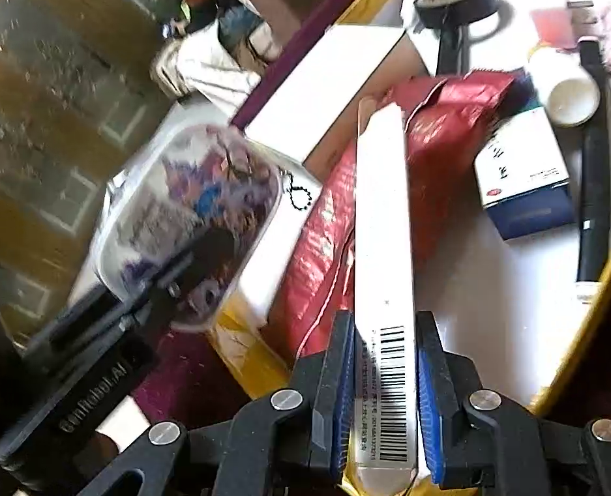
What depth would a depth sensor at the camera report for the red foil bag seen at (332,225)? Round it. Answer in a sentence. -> The scene depth at the red foil bag seen at (332,225) is 0.17 metres.
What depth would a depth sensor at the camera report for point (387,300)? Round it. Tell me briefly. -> The scene depth at point (387,300) is 0.11 metres.
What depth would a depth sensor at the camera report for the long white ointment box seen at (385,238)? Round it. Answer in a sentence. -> The scene depth at the long white ointment box seen at (385,238) is 0.12 metres.
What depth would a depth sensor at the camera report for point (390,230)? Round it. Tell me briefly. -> The scene depth at point (390,230) is 0.12 metres.
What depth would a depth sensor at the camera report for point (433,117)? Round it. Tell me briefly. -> The scene depth at point (433,117) is 0.15 metres.
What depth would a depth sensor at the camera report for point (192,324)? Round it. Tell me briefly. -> The scene depth at point (192,324) is 0.18 metres.
